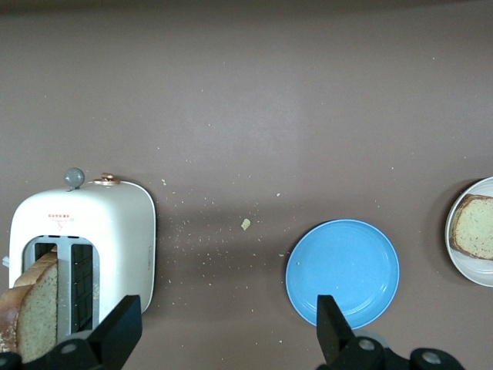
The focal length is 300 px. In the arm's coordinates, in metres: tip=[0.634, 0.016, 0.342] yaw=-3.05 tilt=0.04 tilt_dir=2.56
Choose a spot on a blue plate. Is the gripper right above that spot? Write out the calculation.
Blue plate: at (344, 260)
Going straight down, the gripper lands at: (237, 202)
Error right in the picture ≈ 0.186 m
Error up in the picture ≈ -0.107 m
Picture right, in the arm's axes = (cos(yaw), sin(yaw)) = (cos(-3.05), sin(-3.05)) = (-0.996, -0.091)
Picture up, in the arm's axes = (-sin(yaw), cos(yaw)) = (0.091, -0.996)
Move = error right × picture right + error up × picture up = 0.186 × (-0.996, -0.091) + (-0.107) × (0.091, -0.996) = (-0.195, 0.090) m
New position = tip + move = (0.634, 0.016) + (-0.195, 0.090) = (0.439, 0.106) m
Distance to move = √((-0.195)² + 0.090²) = 0.215 m
Lined up (within 0.02 m)? 0.215 ≥ 0.02, so no
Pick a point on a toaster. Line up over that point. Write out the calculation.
Toaster: at (98, 223)
Going straight down, the gripper lands at: (237, 202)
Error right in the picture ≈ -0.160 m
Error up in the picture ≈ 0.005 m, after correcting for the viewing angle (in raw pixels, the point is below the landing spot)
Picture right, in the arm's axes = (cos(yaw), sin(yaw)) = (cos(-3.05), sin(-3.05)) = (-0.996, -0.091)
Picture up, in the arm's axes = (-sin(yaw), cos(yaw)) = (0.091, -0.996)
Move = error right × picture right + error up × picture up = -0.160 × (-0.996, -0.091) + 0.005 × (0.091, -0.996) = (0.160, 0.010) m
New position = tip + move = (0.634, 0.016) + (0.160, 0.010) = (0.794, 0.026) m
Distance to move = √(0.160² + 0.010²) = 0.160 m
Lined up before the move (within 0.02 m)? 0.160 ≥ 0.02, so no
